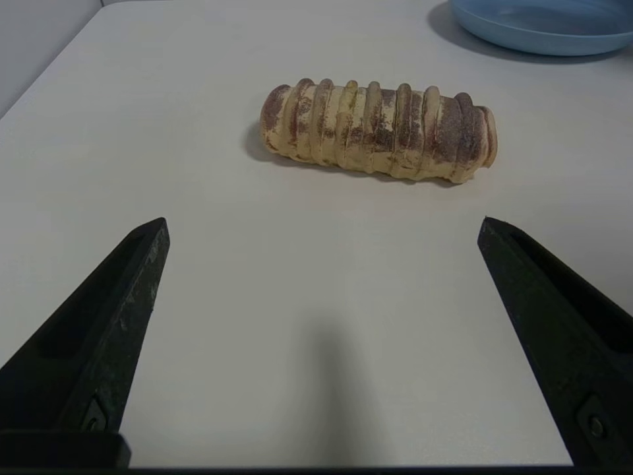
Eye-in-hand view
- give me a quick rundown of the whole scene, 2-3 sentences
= A tan and brown ribbed, roughly cylindrical item lies on a plain pale surface. Part of a blue rounded dish shows at the top right corner. Two dark gripper fingers come in from the left and right edges.
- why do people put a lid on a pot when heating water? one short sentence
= The lid traps heat so the water boils faster.
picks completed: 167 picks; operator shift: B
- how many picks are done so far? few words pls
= 167 picks
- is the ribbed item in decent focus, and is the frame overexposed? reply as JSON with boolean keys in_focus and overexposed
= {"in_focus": true, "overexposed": false}
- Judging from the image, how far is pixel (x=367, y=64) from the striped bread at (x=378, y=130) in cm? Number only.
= 16
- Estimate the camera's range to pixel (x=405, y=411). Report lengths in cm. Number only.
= 17
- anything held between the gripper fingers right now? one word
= No
